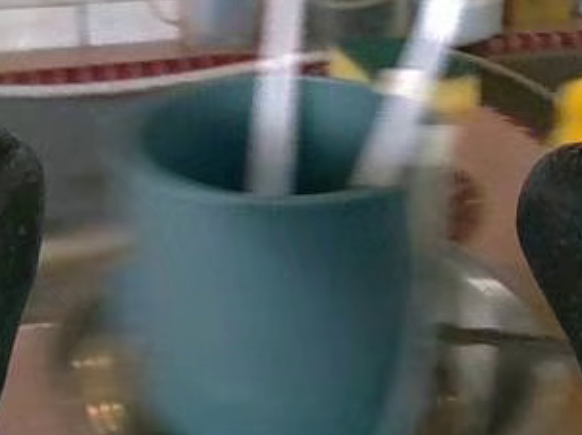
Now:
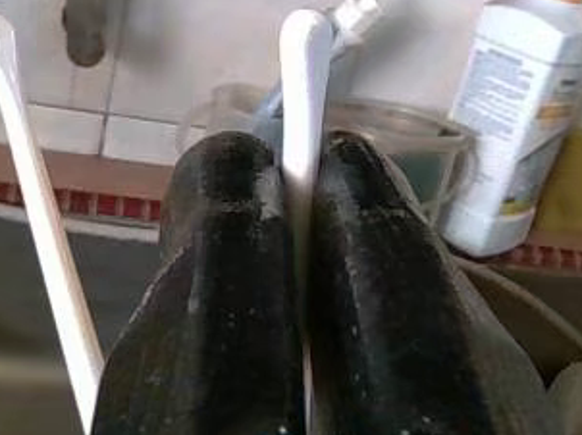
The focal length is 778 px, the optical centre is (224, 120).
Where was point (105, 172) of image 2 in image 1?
[93, 53]
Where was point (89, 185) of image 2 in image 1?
[80, 62]
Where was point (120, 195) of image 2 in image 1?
[110, 63]
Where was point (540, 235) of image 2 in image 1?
[516, 26]
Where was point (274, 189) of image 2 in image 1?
on the gripper
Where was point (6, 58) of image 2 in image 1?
moved
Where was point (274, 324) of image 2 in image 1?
on the gripper
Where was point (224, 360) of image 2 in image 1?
on the gripper
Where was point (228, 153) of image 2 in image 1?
on the gripper
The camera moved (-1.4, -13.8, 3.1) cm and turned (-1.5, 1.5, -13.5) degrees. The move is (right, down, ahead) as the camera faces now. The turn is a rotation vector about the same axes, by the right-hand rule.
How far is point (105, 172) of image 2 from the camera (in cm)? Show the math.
Match in image 1: (93, 53)
Lens distortion: small
Corrected for the turn = (93, 53) rotated by (1.5, -1.5, 13.5) degrees = (94, 1)
Parallax in y = 1 − 172 = -171 px
Pixels from centre = 1 − 120 = -119 px
Depth = (focal length × move down − pixels from centre × move ahead) ÷ parallax = (778 × (-13.8) − (-119) × 3.1) ÷ (-171) = (-10736.4 − (-368.9)) ÷ (-171) = -10367.5 ÷ (-171) = 60.6 cm
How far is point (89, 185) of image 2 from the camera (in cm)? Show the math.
Match in image 1: (80, 62)
Lens distortion: small
Corrected for the turn = (80, 62) rotated by (1.5, -1.5, 13.5) degrees = (79, 7)
Parallax in y = 7 − 185 = -178 px
Pixels from centre = 7 − 120 = -113 px
Depth = (focal length × move down − pixels from centre × move ahead) ÷ parallax = (778 × (-13.8) − (-113) × 3.1) ÷ (-178) = (-10736.4 − (-350.3)) ÷ (-178) = -10386.1 ÷ (-178) = 58.3 cm
